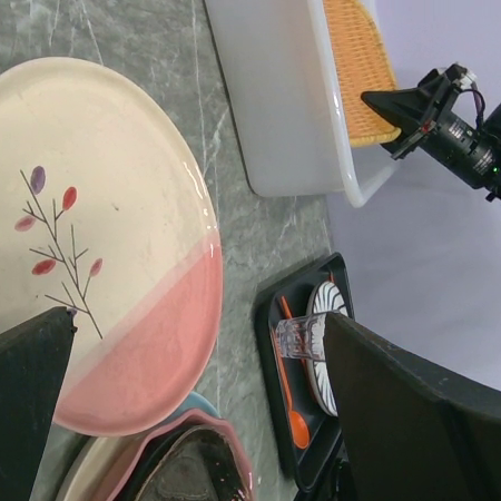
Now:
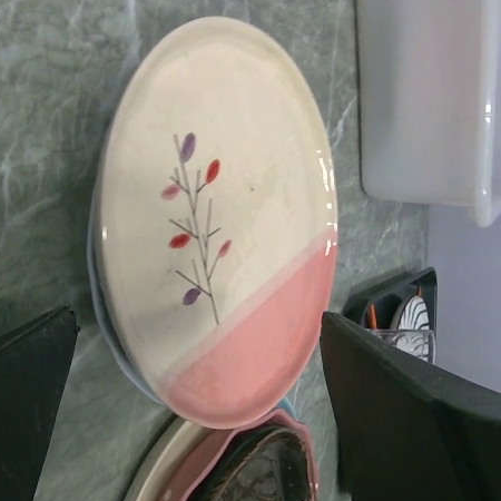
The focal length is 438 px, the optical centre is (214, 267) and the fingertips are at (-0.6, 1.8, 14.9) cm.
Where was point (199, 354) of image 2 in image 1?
[87, 370]
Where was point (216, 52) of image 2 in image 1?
[52, 89]
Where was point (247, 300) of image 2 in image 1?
[131, 311]
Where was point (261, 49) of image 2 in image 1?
[100, 79]
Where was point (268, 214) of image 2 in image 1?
[140, 228]
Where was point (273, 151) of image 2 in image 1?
[134, 171]
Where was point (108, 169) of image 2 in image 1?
out of view
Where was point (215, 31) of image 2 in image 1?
[47, 70]
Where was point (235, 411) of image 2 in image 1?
[136, 417]
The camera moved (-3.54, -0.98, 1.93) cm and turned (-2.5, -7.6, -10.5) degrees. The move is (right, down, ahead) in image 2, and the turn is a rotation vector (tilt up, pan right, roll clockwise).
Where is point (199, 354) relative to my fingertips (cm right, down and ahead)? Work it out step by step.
In image 1: (87, 370)
Lens distortion: small
With the camera's turn undone = (87, 370) rotated by (2.5, 7.6, 10.5) degrees = (134, 329)
Parallax in x = 134 − 199 = -65 px
Pixels from centre = 134 − 214 = -80 px
Depth = (focal length × move right − pixels from centre × move ahead) / parallax = (438 × (-3.54) − (-80) × 1.93) / (-65) = (-1550.52 − (-154.4)) / (-65) = -1396.12 / (-65) = 21.5 cm
Right of the camera = (x − centre x) × depth / focal length = (199 − 214) × 21.5 / 438 = -0.7 cm
Down from the camera = (y − centre y) × depth / focal length = (354 − 267) × 21.5 / 438 = 4.3 cm
From the fingertips = (right, down, depth) − fingertips = (-0.7, 4.3, 21.5) − (-0.6, 1.8, 14.9) = (-0.1, 2.5, 6.6) cm
Between the fingers? no
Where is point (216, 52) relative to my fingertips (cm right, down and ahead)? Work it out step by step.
In image 1: (52, 89)
Lens distortion: small
With the camera's turn undone = (52, 89) rotated by (2.5, 7.6, 10.5) degrees = (148, 52)
Parallax in x = 148 − 216 = -68 px
Pixels from centre = 148 − 214 = -66 px
Depth = (focal length × move right − pixels from centre × move ahead) / parallax = (438 × (-3.54) − (-66) × 1.93) / (-68) = (-1550.52 − (-127.38)) / (-68) = -1423.14 / (-68) = 20.9 cm
Right of the camera = (x − centre x) × depth / focal length = (216 − 214) × 20.9 / 438 = 0.1 cm
Down from the camera = (y − centre y) × depth / focal length = (52 − 267) × 20.9 / 438 = -10.3 cm
From the fingertips = (right, down, depth) − fingertips = (0.1, -10.3, 20.9) − (-0.6, 1.8, 14.9) = (0.7, -12.1, 6.0) cm
Between the fingers? no
